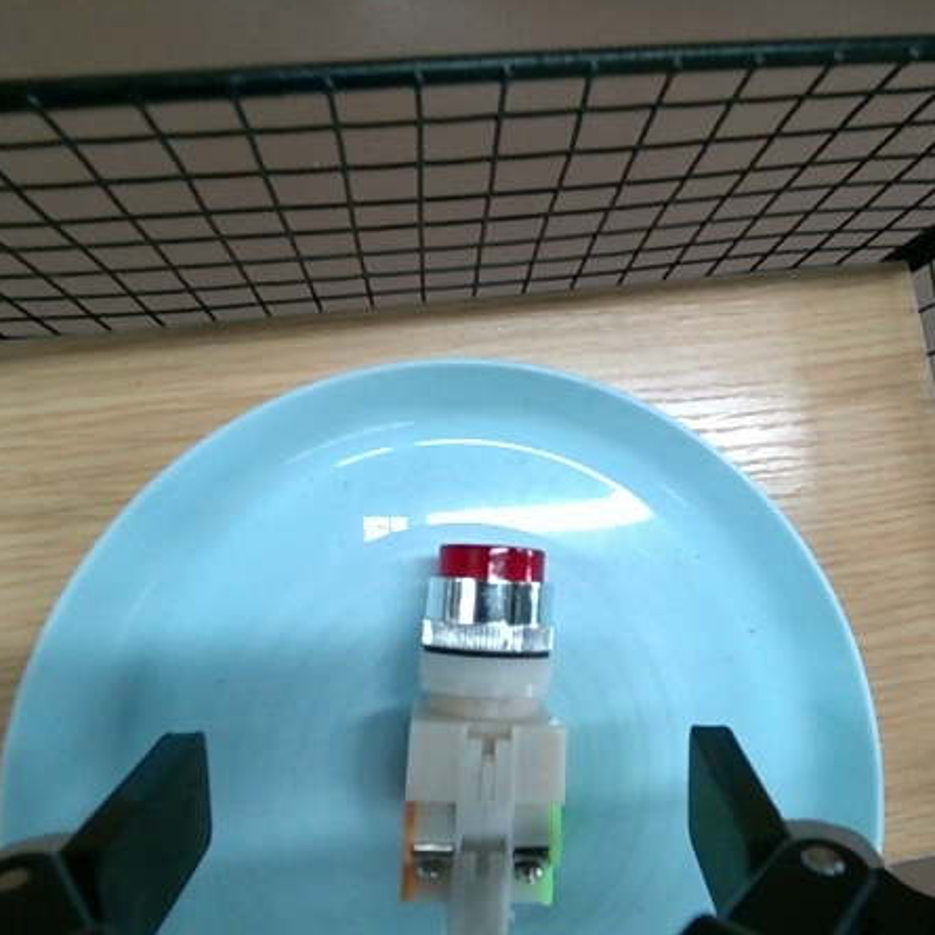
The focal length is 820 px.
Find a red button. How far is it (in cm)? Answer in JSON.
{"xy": [486, 725], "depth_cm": 16.2}
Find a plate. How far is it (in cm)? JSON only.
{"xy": [244, 601], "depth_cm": 18.7}
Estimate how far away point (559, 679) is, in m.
0.194
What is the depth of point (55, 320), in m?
0.184
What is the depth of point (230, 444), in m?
0.177
